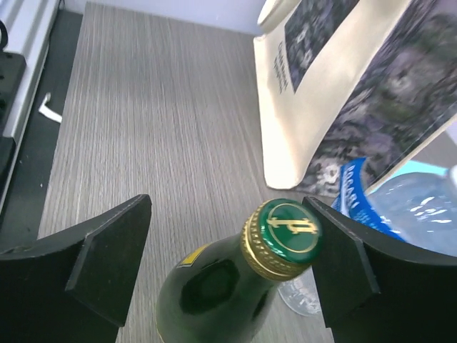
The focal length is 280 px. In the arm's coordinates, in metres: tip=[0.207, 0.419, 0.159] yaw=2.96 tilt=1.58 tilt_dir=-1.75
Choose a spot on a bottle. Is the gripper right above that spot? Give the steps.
Bottle: pixel (216, 296)
Where the gripper would land: (178, 286)
Offset right in the image ~ 0.000 m
Offset up in the image ~ -0.044 m
Image right, in the arm's axes = (cos(yaw), sin(yaw)) = (cos(2.96), sin(2.96)) = (-0.984, 0.181)
Image up, in the arm's axes = (-sin(yaw), cos(yaw)) = (-0.181, -0.984)
Move = offset right * image right + offset up * image up = 0.000 * (-0.984, 0.181) + (-0.044) * (-0.181, -0.984) = (0.008, 0.043) m
New position = tip + move = (0.207, 0.419) + (0.008, 0.043) = (0.215, 0.462) m
Length of the move = sqrt(0.008**2 + 0.043**2) = 0.044 m
Lined up (within 0.02 m)? 0.044 >= 0.02, so no
